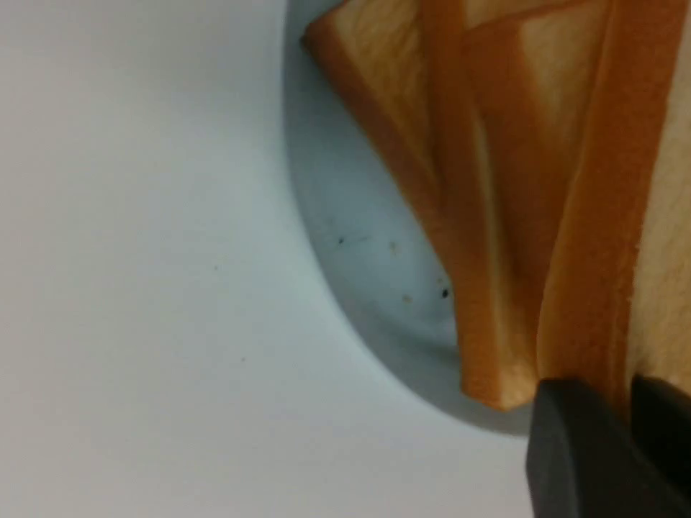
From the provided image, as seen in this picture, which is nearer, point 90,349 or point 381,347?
point 90,349

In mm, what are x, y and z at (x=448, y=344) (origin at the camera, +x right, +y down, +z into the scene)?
(30, 25, 187)

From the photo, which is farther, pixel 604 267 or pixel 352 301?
pixel 352 301

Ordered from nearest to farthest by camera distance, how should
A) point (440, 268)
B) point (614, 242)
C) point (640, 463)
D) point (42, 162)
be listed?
point (640, 463) → point (614, 242) → point (42, 162) → point (440, 268)

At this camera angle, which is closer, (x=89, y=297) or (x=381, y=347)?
(x=89, y=297)

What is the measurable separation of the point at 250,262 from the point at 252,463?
5.2 cm

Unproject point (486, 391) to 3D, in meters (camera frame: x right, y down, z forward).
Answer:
(0.035, 0.033, 0.162)

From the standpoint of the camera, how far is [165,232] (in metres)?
0.150

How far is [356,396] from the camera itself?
0.179 metres

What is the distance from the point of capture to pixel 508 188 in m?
0.143

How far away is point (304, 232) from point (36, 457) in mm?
79

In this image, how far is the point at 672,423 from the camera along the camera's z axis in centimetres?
9.9

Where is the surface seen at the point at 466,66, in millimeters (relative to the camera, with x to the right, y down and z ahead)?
(26, -41, 140)

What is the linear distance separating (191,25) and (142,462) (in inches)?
3.99

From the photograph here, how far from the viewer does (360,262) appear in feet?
0.560

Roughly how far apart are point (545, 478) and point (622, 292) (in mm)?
34

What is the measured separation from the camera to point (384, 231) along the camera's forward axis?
17.5 centimetres

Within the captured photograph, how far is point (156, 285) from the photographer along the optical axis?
0.493ft

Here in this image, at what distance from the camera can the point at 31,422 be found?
141 mm

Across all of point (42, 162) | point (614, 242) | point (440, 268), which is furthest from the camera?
point (440, 268)

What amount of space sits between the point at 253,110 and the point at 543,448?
99 mm

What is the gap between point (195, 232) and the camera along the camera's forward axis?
0.153 metres

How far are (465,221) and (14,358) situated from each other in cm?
10.4
